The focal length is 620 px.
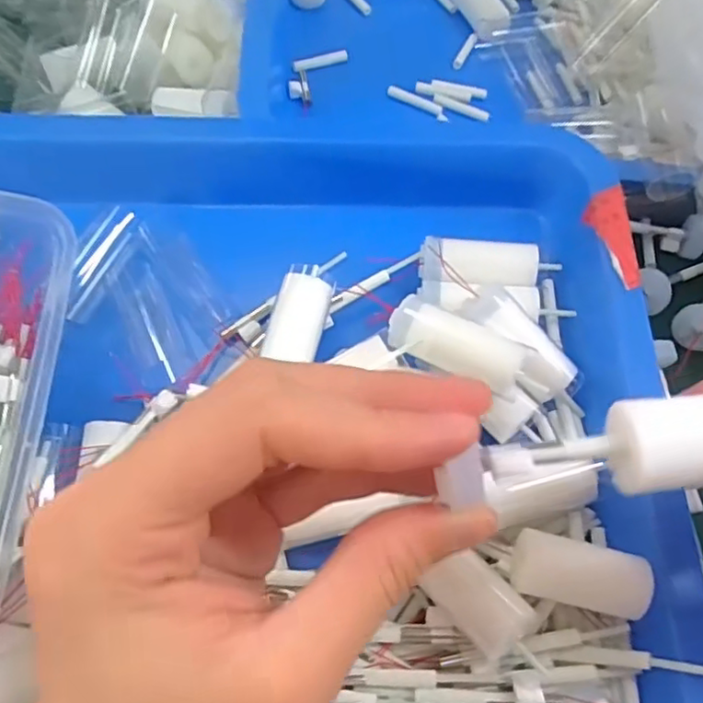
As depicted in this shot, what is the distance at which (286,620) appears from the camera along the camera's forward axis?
11.8 cm

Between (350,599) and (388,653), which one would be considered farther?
(388,653)

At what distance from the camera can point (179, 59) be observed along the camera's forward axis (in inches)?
13.86

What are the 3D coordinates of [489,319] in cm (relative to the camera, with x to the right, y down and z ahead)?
(5.0, -1.1, 22.6)

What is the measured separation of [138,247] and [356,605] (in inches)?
7.85

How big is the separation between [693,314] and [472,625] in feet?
0.562

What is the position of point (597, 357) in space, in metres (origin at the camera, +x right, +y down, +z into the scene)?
(0.101, 0.003, 0.248)

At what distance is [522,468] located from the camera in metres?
0.128

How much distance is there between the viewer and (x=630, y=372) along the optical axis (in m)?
0.220

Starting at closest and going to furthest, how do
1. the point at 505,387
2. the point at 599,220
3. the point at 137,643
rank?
1. the point at 137,643
2. the point at 505,387
3. the point at 599,220

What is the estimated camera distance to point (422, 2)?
0.387m

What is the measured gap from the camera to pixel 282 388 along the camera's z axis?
0.372ft

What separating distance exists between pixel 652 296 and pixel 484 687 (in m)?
0.184

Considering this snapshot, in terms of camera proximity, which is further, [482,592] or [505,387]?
[505,387]

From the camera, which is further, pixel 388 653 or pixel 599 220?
pixel 599 220

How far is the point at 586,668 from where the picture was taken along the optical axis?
0.608 ft

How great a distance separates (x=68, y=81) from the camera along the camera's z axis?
347 mm

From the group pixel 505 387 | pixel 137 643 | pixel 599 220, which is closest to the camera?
pixel 137 643

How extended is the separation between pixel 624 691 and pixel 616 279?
0.478ft

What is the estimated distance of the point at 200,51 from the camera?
1.156 ft

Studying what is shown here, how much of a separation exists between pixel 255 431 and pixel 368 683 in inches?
4.71

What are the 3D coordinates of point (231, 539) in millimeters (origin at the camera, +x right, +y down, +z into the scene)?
(-28, 44, 144)
